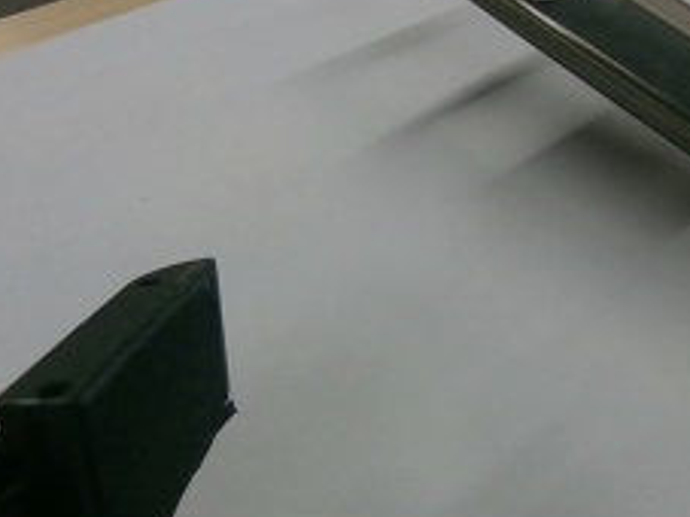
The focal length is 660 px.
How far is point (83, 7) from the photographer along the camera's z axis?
447mm

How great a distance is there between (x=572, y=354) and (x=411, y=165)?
10.8cm

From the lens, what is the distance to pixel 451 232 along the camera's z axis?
0.242m

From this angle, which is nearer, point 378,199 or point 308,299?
point 308,299

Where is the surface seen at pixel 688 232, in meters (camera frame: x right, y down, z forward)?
(0.127, -0.009, 0.229)

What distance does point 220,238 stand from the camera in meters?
0.254

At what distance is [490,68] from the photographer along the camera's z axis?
1.039ft

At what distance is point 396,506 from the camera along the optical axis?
0.175m

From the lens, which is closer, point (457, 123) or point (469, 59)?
point (457, 123)

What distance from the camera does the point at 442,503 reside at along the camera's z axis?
0.173 meters

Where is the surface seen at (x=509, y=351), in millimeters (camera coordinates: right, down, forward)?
(52, 29, 204)

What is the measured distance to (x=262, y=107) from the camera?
0.311 m

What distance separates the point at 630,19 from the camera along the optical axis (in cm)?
24.6

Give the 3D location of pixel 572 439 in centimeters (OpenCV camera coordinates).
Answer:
(6.5, 5.1, 18.1)

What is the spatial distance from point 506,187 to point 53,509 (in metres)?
0.216

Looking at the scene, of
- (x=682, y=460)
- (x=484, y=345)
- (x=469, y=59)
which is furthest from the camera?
(x=469, y=59)

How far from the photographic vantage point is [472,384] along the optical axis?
19.7 centimetres

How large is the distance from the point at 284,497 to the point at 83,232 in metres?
0.137

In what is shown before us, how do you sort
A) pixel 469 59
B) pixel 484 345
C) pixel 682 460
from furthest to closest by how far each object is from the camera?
pixel 469 59, pixel 484 345, pixel 682 460

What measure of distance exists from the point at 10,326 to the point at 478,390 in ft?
0.510

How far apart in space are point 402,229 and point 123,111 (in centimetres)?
15.5

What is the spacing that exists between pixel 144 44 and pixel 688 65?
0.891ft

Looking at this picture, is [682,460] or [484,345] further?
[484,345]
